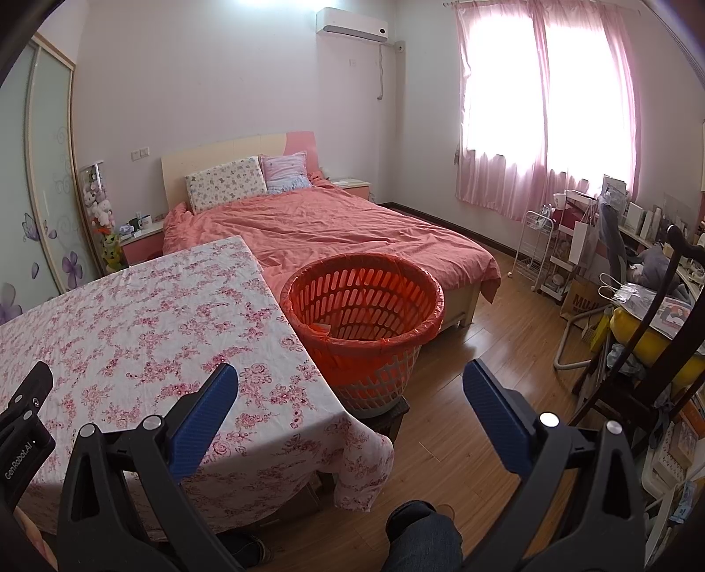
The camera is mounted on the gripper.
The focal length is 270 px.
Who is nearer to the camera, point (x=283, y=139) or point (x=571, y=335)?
Point (x=571, y=335)
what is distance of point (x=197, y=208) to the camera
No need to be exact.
Approx. 1.8 metres
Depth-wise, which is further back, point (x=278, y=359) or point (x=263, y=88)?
Point (x=263, y=88)
